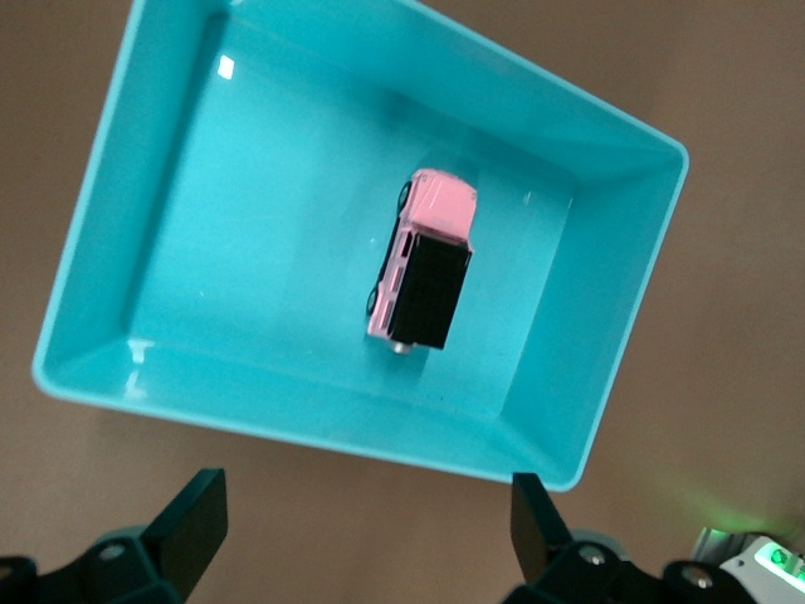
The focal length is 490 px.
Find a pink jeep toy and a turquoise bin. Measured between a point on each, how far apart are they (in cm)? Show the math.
Pink jeep toy: pixel (411, 301), depth: about 33.2 cm
Turquoise bin: pixel (267, 128), depth: about 33.4 cm
Gap across the image: about 15.5 cm
Depth gap = 33.4 - 33.2 = 0.2 cm
Total distance = sqrt(gap across the image^2 + depth gap^2) = sqrt(15.5^2 + 0.2^2) = 15.5 cm
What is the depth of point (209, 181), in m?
0.329
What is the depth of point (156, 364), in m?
0.302
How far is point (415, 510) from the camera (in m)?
0.408
